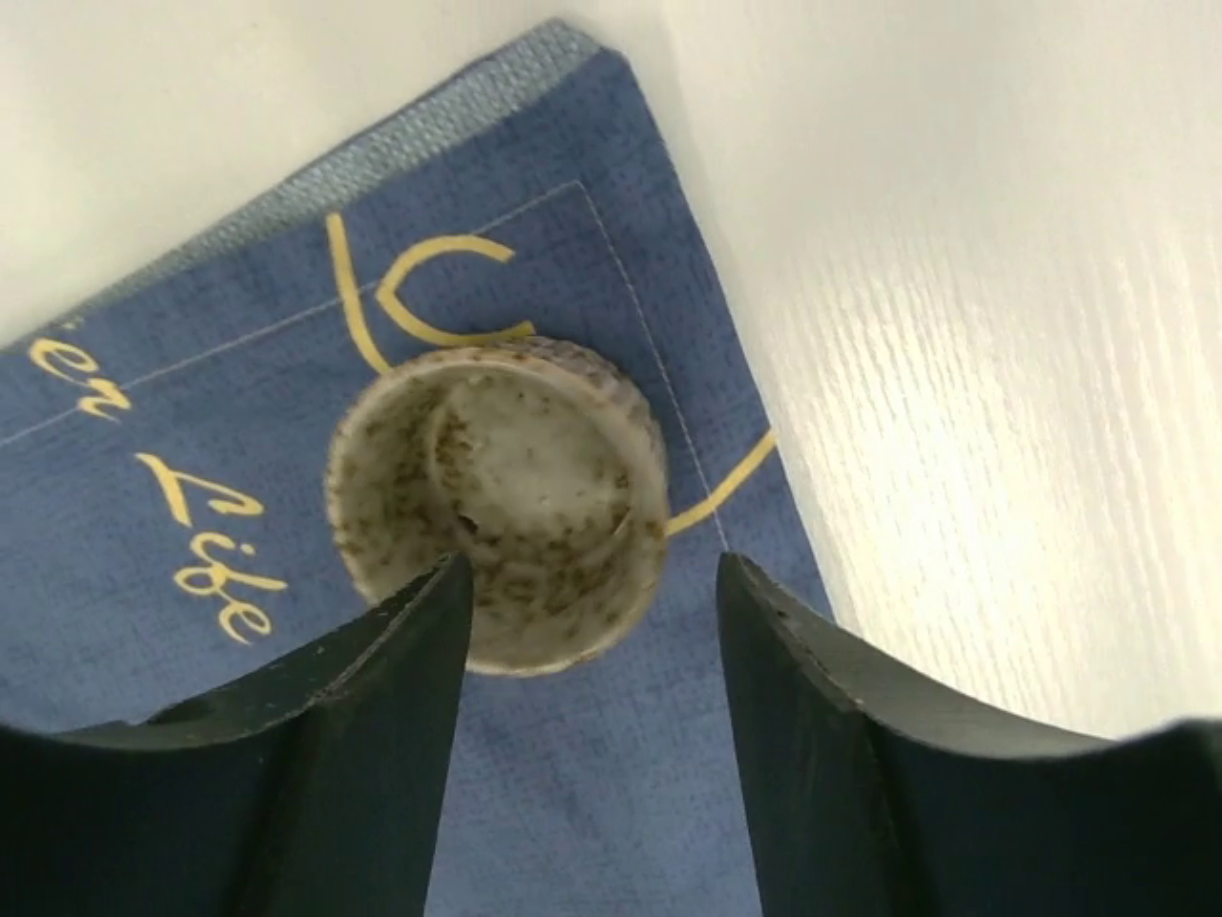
Prompt: To end up at the cup, should the blue cloth @ (163, 539) be nudged left or right? Answer in JSON.
Response: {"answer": "right"}

Prompt: So the gripper opens to 200mm. Is the cup narrow enough for it? Answer in JSON.
Response: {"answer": true}

